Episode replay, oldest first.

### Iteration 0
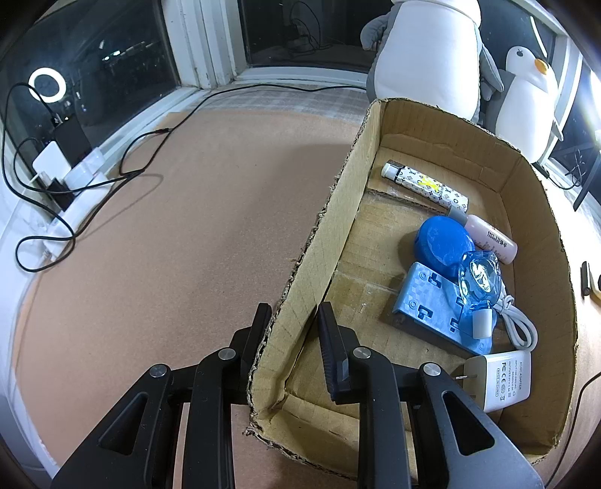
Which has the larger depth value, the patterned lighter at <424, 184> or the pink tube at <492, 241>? The patterned lighter

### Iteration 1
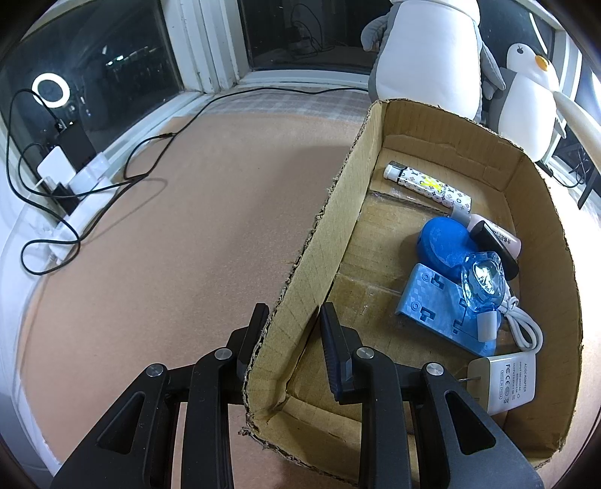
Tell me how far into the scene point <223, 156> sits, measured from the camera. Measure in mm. 240 millimetres
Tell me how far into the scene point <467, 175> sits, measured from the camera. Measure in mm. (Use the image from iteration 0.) 189 millimetres
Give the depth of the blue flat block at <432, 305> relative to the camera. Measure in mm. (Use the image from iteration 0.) 117 millimetres
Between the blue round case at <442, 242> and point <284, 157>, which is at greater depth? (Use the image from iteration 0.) Point <284, 157>
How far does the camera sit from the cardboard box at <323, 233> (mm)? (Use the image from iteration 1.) 99 millimetres
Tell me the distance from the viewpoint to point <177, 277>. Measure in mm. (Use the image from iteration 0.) 154 millimetres
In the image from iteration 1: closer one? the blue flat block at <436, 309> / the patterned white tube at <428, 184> The blue flat block
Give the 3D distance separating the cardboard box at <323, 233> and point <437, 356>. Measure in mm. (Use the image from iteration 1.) 101 millimetres
